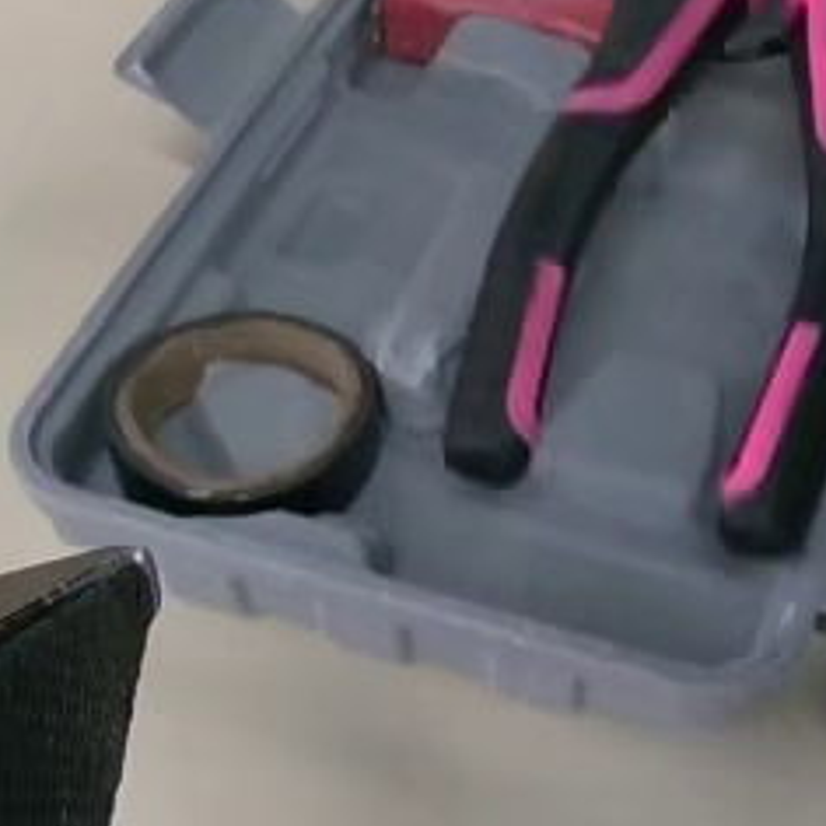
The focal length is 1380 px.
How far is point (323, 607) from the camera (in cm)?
19.3
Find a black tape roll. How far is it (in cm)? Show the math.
Location: (155, 383)
Edge pixels: (106, 414), (383, 414)
Apparent size = 383 - 106 = 277 px
Actual size ≈ 4.2 cm
Depth = focal length × actual size / apparent size = 1380 × 4.2 / 277 = 20.9 cm
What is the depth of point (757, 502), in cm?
17.7
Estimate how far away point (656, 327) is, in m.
0.237
